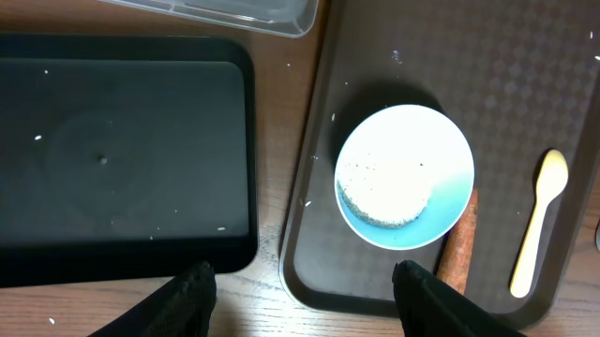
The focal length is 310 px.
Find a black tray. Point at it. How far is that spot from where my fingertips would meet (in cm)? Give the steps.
Where the fingertips would meet: at (298, 276), depth: about 9.5 cm
Black tray: at (141, 101), depth: about 26.0 cm
Forward = object depth - fingertip depth = 26.0 - 9.5 = 16.5 cm
Right of the fingertips: about -13.7 cm
Down from the fingertips: about -9.2 cm
Distance = sqrt(forward^2 + right^2 + down^2) = sqrt(16.5^2 + (-13.7)^2 + (-9.2)^2) = 23.3 cm
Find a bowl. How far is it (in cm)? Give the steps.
Position in the image: (405, 168)
Opposite edges: (404, 105), (404, 249)
Size in pixels = 249 - 105 = 144 px
True size: about 12.3 cm
Depth = focal length * true size / size in pixels = 310 * 12.3 / 144 = 26.5 cm
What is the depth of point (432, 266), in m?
0.315
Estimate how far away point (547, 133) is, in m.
0.313
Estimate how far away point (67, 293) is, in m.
0.276
